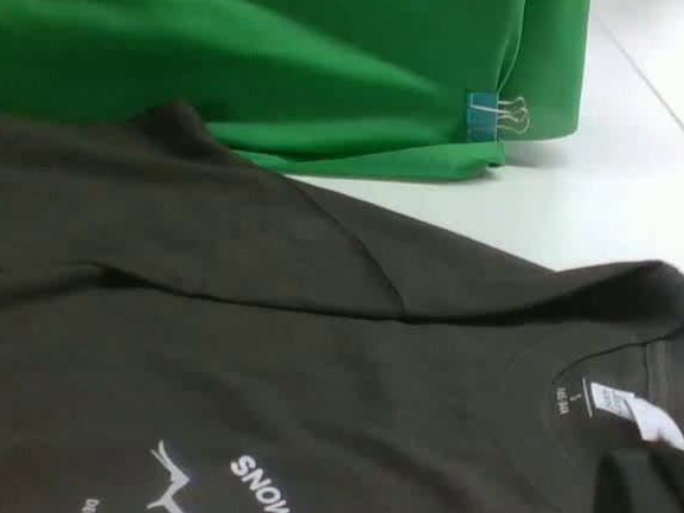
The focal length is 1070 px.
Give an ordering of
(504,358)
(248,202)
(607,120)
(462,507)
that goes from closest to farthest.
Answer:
(462,507), (504,358), (248,202), (607,120)

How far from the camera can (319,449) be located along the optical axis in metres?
0.42

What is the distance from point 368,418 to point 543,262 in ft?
0.63

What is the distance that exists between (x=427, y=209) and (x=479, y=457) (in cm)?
24.2

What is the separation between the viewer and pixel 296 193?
632 millimetres

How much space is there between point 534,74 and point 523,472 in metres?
0.34

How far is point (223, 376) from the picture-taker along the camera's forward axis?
0.46m

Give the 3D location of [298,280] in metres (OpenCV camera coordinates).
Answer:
(-0.022, 0.012, 0.544)

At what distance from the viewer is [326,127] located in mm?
685

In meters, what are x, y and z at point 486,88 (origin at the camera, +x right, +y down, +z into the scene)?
(0.093, -0.108, 0.684)

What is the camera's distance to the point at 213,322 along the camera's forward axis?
1.645 ft

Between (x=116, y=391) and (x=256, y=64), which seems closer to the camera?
(x=116, y=391)

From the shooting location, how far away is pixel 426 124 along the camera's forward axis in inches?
27.25

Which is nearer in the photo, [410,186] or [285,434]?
[285,434]

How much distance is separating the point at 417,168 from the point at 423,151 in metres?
0.01

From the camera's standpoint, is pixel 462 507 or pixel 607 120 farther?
pixel 607 120

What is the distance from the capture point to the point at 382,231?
0.60 m

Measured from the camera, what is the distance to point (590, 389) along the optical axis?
1.576ft

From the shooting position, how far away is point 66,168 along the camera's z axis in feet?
2.06

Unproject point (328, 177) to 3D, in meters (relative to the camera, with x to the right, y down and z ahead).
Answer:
(-0.008, -0.050, 0.679)

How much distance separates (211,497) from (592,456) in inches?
6.11

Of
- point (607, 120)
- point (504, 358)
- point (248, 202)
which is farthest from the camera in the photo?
point (607, 120)

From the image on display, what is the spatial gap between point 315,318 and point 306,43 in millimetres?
220
